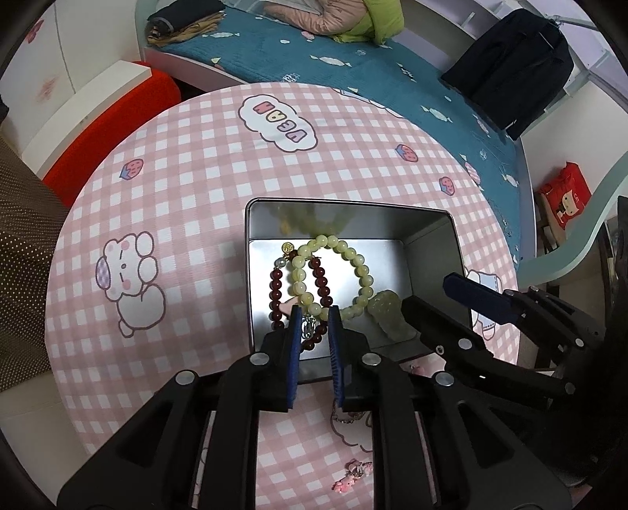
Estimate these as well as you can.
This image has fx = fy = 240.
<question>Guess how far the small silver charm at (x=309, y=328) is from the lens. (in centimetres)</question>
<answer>I'd say 16.9cm.</answer>
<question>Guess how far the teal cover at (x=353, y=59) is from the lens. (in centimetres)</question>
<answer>I'd say 80.8cm.</answer>
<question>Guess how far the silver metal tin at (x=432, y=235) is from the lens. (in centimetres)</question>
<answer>I'd say 17.9cm.</answer>
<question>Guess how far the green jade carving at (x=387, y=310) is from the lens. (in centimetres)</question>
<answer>I'd say 18.9cm.</answer>
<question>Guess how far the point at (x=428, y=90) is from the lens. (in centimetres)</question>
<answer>I'd say 89.7cm.</answer>
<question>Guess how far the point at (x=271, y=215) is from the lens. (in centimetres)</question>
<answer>I'd say 14.2cm.</answer>
